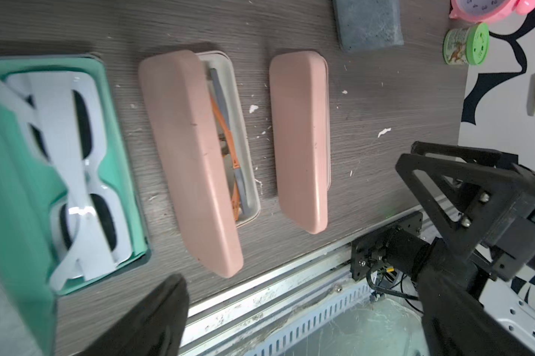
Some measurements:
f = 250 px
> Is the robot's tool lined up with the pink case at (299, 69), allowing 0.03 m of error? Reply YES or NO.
NO
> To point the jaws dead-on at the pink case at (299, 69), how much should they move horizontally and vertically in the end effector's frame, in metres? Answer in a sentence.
Move 0.002 m right and 0.047 m up.
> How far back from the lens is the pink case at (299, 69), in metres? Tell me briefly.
0.218 m.
